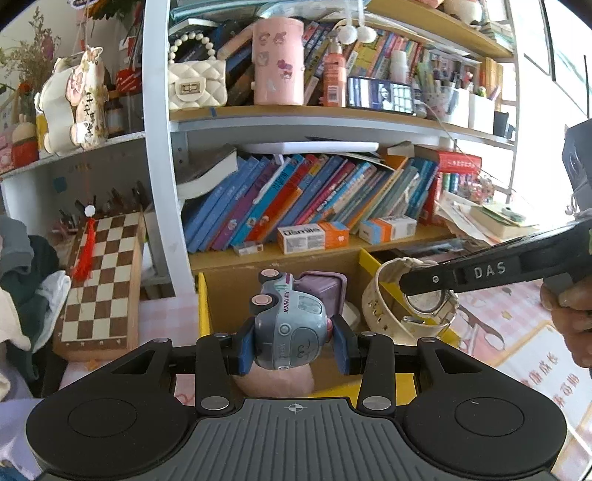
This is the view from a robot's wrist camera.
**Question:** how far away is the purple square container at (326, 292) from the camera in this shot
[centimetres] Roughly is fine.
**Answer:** 15 cm

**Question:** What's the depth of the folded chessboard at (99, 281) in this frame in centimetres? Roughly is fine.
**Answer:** 36 cm

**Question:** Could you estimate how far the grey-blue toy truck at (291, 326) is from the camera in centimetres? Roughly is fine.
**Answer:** 12 cm

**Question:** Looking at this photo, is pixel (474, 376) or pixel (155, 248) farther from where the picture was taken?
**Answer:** Pixel (155, 248)

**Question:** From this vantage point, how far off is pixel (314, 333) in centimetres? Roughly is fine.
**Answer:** 12 cm

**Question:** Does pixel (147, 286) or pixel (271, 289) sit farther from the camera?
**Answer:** Pixel (147, 286)

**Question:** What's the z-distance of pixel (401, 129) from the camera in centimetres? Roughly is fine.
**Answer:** 61 cm

